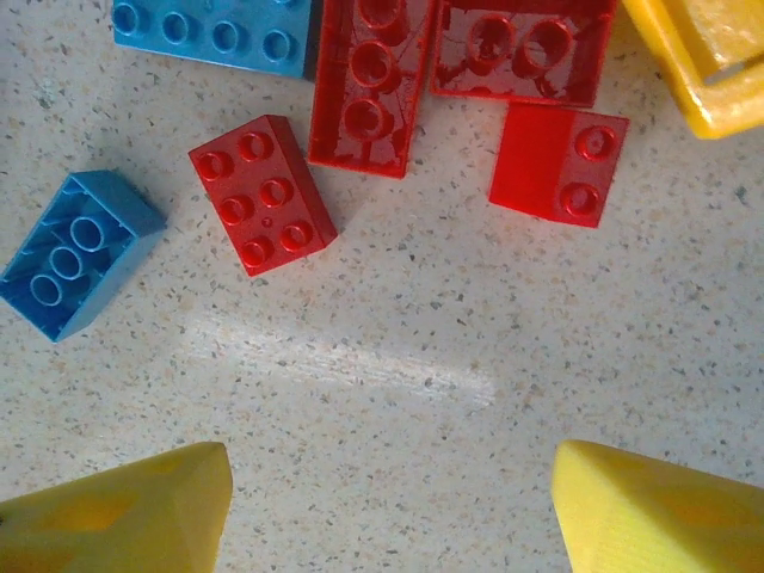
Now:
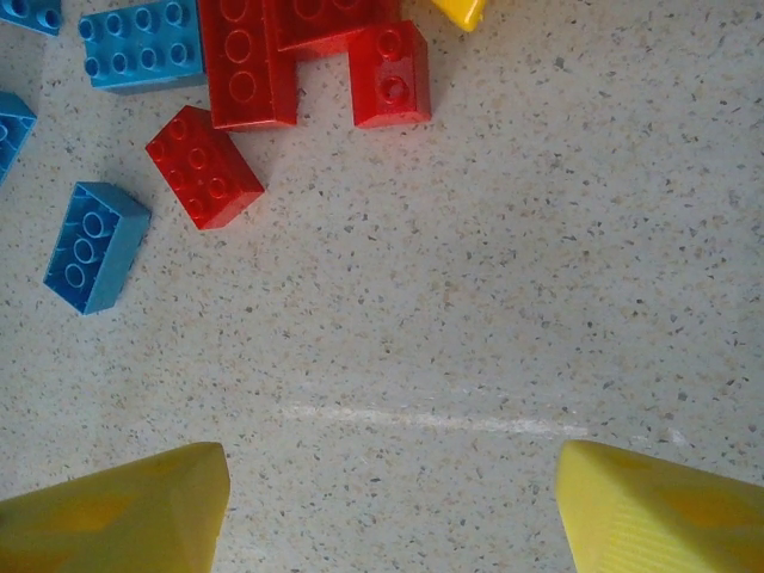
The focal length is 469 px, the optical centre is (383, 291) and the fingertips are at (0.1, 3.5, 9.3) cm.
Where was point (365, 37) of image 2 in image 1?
[555, 113]
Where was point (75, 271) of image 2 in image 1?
[48, 285]
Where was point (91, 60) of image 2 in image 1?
[124, 6]
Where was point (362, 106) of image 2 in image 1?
[517, 192]
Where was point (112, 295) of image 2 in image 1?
[92, 314]
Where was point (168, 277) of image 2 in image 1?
[176, 303]
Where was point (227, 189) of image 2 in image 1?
[306, 242]
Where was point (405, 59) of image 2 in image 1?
[604, 163]
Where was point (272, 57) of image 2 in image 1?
[416, 97]
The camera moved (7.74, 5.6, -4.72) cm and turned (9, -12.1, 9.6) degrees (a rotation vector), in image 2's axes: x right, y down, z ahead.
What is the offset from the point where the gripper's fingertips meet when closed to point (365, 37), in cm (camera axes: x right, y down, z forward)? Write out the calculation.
In image 1: (555, 113)
Lens distortion: small
With the camera's turn undone = (555, 113) rotated by (-9, 12.1, -9.6) degrees = (636, 145)
Disparity in x = 636 − 365 = 271 px
Pixels from centre = 636 − 383 = 253 px
Depth = (focal length × move right − pixels from centre × move ahead) / disparity = (469 × 7.74 − 253 × (-4.72)) / 271 = (3630.06 − (-1194.16)) / 271 = 4824.22 / 271 = 17.8 cm
Right of the camera = (x − centre x) × depth / focal length = (365 − 383) × 17.8 / 469 = -0.7 cm
Down from the camera = (y − centre y) × depth / focal length = (37 − 291) × 17.8 / 469 = -9.6 cm
Offset = (right, down, depth) − fingertips = (-0.7, -9.6, 17.8) − (0.1, 3.5, 9.3) = (-0.8, -13.1, 8.5) cm
Between the fingers? no
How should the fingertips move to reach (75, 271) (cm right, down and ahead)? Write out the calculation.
In image 1: (48, 285)
Lens distortion: small
With the camera's turn undone = (48, 285) rotated by (-9, 12.1, -9.6) degrees = (184, 399)
Disparity in y = 399 − 271 = 128 px
Pixels from centre = 399 − 291 = 108 px
Depth = (focal length × move down − pixels from centre × move ahead) / disparity = (469 × 5.6 − 108 × (-4.72)) / 128 = (2626.4 − (-509.76)) / 128 = 3136.16 / 128 = 24.5 cm
Right of the camera ≈ -16.3 cm
Down from the camera ≈ -1.0 cm
Offset = (right, down, depth) − fingertips = (-16.3, -1.0, 24.5) − (0.1, 3.5, 9.3) = (-16.4, -4.5, 15.2) cm
Between the fingers? no
